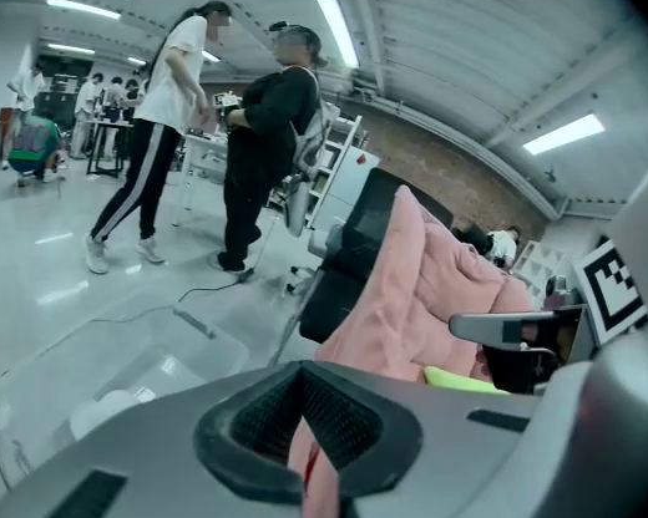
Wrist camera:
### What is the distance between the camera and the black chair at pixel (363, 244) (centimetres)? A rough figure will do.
approximately 84 centimetres

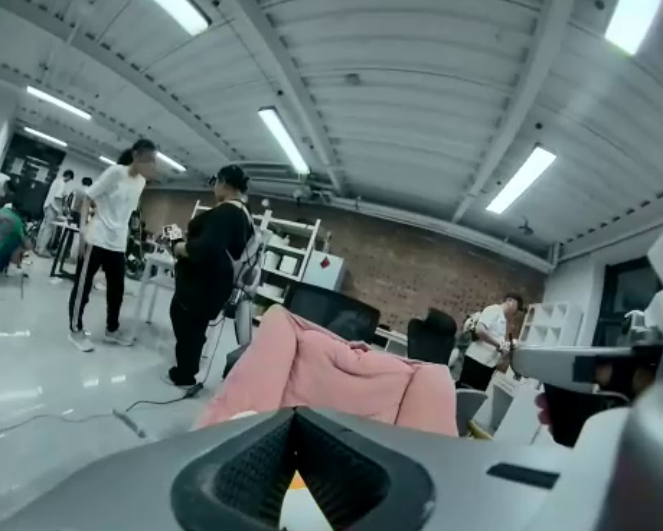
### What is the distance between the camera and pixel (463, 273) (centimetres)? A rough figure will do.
approximately 327 centimetres

